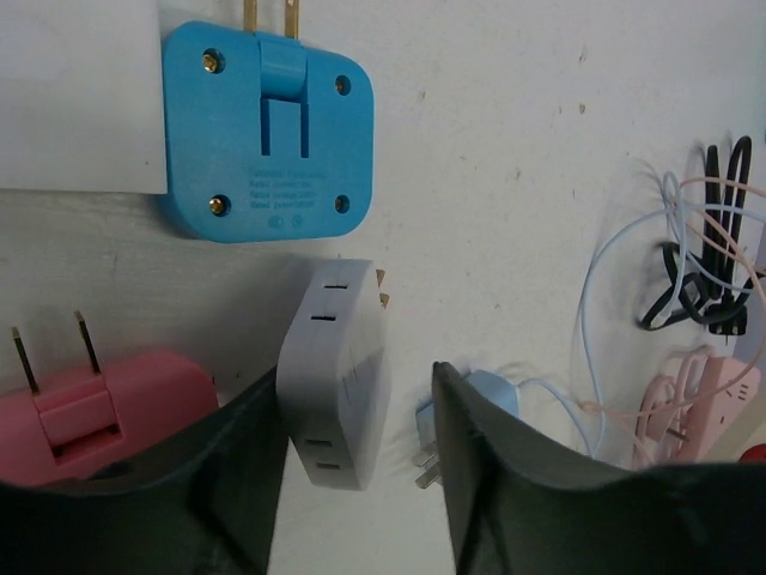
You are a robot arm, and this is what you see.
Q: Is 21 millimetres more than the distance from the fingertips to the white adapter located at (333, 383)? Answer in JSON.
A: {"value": false}
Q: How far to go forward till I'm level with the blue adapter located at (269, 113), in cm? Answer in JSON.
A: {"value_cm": 4.2}
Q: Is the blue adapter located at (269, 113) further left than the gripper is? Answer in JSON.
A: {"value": true}
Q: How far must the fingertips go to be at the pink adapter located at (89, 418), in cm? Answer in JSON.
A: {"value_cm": 7.5}
